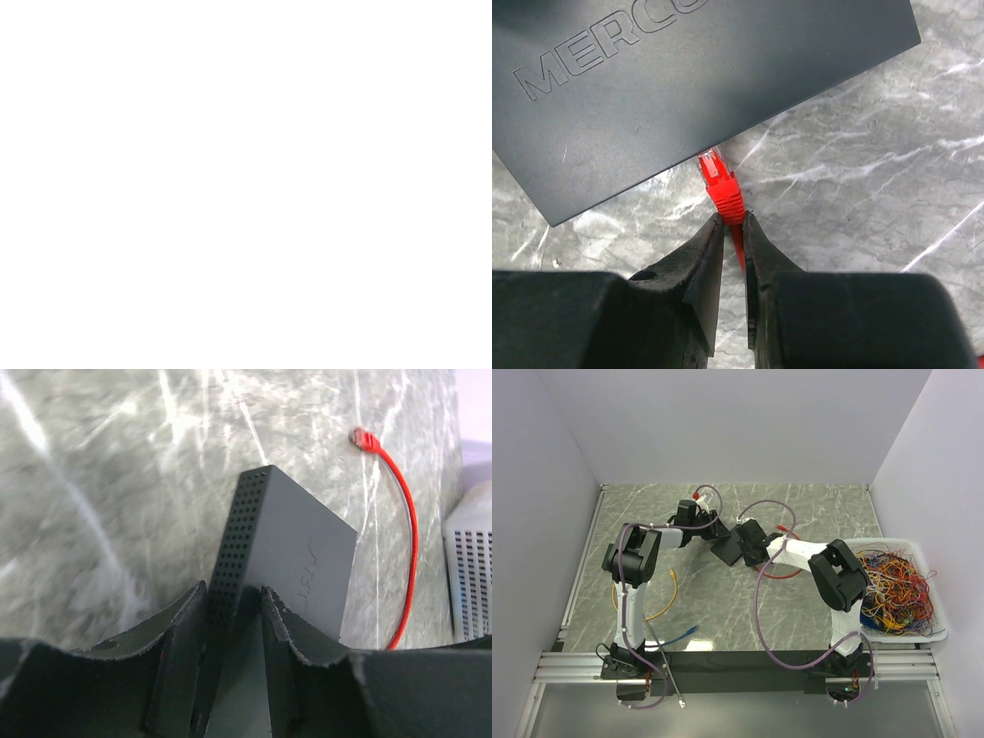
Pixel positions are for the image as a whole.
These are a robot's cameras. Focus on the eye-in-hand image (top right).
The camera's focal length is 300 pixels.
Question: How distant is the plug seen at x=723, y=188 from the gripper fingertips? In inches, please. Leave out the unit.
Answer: 0.9

